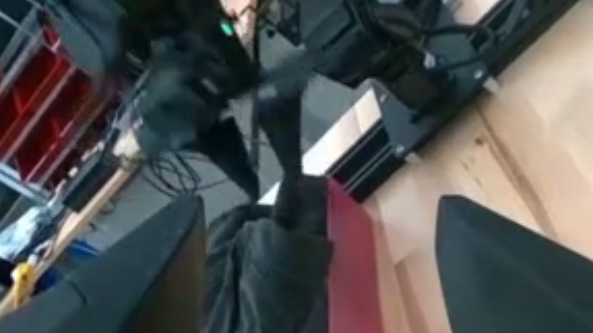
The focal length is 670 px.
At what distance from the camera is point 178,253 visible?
0.085m

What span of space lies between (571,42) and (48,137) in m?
4.959

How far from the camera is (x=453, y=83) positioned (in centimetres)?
66.7

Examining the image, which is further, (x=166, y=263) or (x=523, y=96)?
(x=523, y=96)

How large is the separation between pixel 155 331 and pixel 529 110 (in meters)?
0.567

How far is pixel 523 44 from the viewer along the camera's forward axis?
0.645m

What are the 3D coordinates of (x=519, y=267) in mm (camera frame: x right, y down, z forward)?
(26, 12, 80)

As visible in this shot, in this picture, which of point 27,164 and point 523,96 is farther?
point 27,164

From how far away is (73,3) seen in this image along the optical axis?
44.6 centimetres

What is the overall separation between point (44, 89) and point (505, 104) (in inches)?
190.85

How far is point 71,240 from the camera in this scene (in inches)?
94.34

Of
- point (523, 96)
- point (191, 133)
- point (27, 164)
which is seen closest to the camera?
point (191, 133)

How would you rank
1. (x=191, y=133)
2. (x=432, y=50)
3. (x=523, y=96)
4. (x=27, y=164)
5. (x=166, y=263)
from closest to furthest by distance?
(x=166, y=263) < (x=191, y=133) < (x=523, y=96) < (x=432, y=50) < (x=27, y=164)

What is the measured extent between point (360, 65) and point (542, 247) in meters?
0.549

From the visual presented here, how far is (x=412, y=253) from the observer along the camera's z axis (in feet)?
2.038

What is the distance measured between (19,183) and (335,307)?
4.973 m

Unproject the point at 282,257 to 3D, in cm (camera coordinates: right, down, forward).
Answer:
(-1.3, 7.3, 55.3)

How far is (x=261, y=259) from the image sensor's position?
1.838 ft

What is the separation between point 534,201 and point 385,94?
28.1cm

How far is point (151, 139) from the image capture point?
1.792 feet

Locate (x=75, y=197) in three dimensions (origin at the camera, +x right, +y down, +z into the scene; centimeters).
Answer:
(-81.9, 11.2, 244.6)

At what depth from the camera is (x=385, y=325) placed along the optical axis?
59.7 centimetres

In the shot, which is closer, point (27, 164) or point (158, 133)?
point (158, 133)
